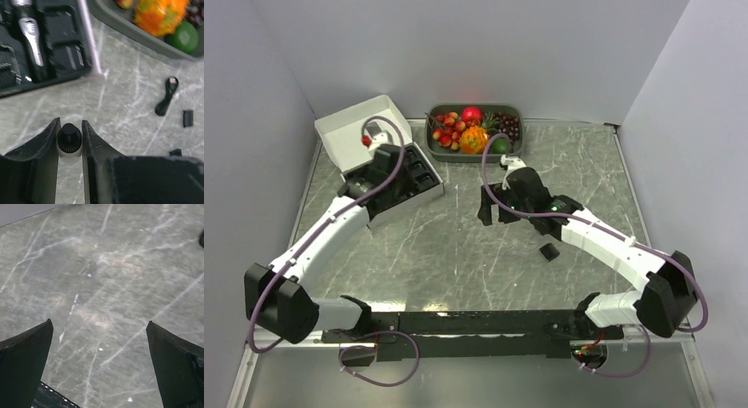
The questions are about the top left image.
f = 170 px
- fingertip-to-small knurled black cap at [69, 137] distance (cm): 3
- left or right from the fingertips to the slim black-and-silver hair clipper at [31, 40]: left
